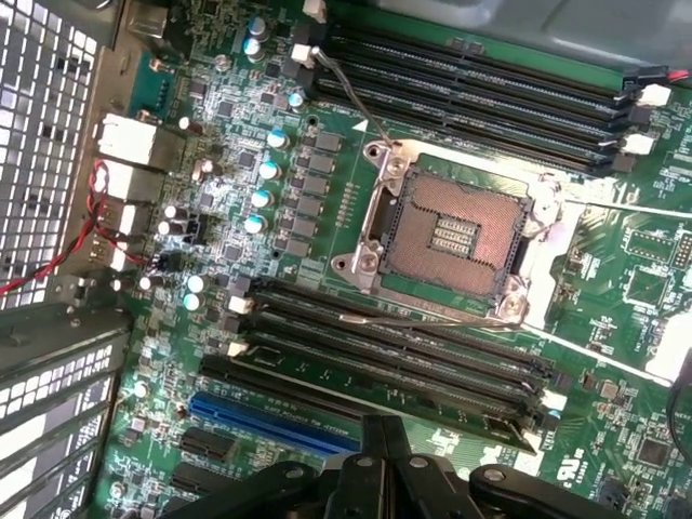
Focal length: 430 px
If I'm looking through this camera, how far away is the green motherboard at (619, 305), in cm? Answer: 19.8 cm.
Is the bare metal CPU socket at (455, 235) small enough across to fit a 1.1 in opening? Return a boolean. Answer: False
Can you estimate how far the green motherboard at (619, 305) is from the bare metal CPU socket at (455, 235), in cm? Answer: 8.3 cm.
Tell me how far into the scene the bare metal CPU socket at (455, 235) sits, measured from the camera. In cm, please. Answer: 20.2 cm.
